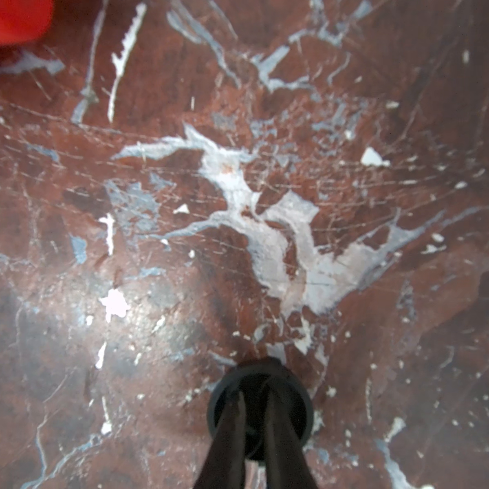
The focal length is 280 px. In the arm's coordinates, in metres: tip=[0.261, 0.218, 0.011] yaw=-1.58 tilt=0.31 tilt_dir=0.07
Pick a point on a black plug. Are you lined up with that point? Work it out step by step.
Black plug: pixel (305, 408)
Spot straight below the gripper: (254, 400)
Error right in the image ≈ 0.017 m
Error up in the image ≈ -0.001 m
Image right, in the arm's axes = (cos(yaw), sin(yaw)) = (cos(-1.58), sin(-1.58)) = (-0.009, -1.000)
Image up, in the arm's axes = (-sin(yaw), cos(yaw)) = (1.000, -0.009)
Move = error right × image right + error up × image up = 0.017 × (-0.009, -1.000) + (-0.001) × (1.000, -0.009) = (-0.001, -0.017) m
New position = tip + move = (0.261, 0.218) + (-0.001, -0.017) = (0.260, 0.201) m
Distance to move = √((-0.001)² + (-0.017)²) = 0.017 m
Lined up (within 0.02 m)? 0.017 < 0.02, so yes
